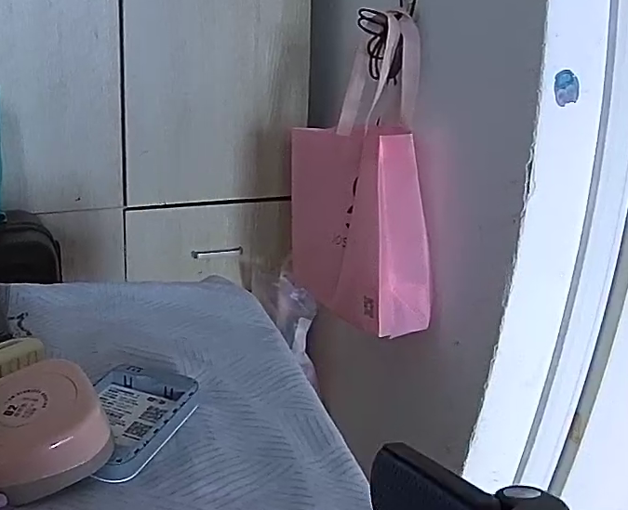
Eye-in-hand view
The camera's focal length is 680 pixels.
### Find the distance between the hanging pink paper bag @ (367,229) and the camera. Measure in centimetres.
93.7

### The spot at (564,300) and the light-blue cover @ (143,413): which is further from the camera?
spot at (564,300)

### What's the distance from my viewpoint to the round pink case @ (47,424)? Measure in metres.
0.306

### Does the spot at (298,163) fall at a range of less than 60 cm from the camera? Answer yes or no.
no

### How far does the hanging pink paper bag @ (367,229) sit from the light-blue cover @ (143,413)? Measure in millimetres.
596

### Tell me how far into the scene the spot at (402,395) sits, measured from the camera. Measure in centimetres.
102.8

